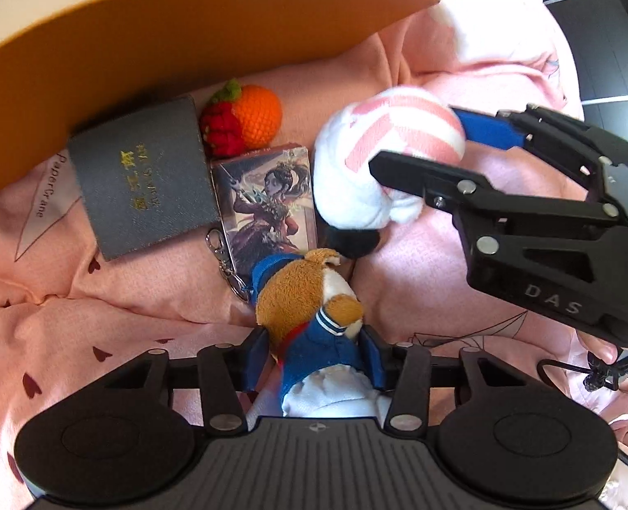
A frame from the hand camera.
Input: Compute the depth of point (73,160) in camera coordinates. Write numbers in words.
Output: Twelve centimetres.
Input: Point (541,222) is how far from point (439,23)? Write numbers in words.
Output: Twenty-two centimetres.
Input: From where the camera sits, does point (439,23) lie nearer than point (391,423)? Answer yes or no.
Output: No.
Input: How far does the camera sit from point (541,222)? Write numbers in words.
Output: Eight centimetres.
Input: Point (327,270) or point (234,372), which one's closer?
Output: Point (234,372).
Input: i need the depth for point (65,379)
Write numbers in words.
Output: Eleven centimetres.
